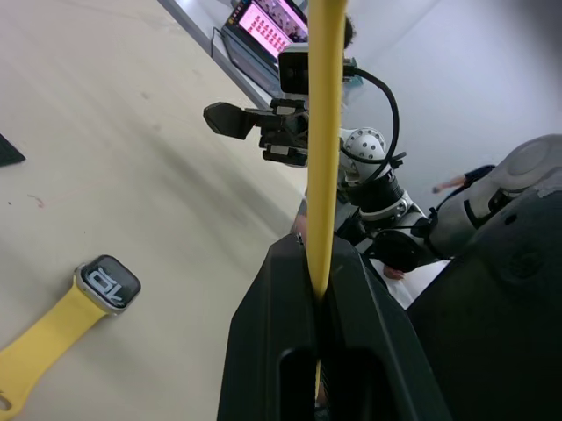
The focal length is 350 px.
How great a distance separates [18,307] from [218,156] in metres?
0.300

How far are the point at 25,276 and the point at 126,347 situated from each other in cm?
6.8

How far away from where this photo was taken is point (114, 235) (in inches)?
9.75

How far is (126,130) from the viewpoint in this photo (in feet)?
1.104

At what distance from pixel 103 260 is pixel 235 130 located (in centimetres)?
17.9

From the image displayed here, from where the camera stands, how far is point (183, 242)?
0.972ft

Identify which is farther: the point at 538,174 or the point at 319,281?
the point at 538,174

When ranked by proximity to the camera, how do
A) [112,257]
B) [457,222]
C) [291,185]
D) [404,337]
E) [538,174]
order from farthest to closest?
[291,185]
[457,222]
[538,174]
[112,257]
[404,337]

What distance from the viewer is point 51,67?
31.5 centimetres

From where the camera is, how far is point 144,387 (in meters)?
0.194

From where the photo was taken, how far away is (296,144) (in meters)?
0.331

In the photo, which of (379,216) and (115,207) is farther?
(379,216)

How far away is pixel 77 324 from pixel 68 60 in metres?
0.282

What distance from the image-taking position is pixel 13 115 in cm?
25.0

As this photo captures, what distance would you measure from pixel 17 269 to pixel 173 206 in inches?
5.64

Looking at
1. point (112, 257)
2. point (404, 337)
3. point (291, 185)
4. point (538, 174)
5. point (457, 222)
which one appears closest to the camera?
point (404, 337)

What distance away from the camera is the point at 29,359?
0.162 m

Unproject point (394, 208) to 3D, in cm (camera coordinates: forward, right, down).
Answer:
(44.7, 15.4, -0.1)

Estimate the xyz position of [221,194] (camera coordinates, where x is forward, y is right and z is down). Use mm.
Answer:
(393, -63, -17)

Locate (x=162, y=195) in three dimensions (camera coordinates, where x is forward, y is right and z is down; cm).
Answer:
(31.5, -10.5, -1.3)

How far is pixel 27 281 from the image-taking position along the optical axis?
0.606ft

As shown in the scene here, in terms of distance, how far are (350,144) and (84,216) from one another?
11.57 inches
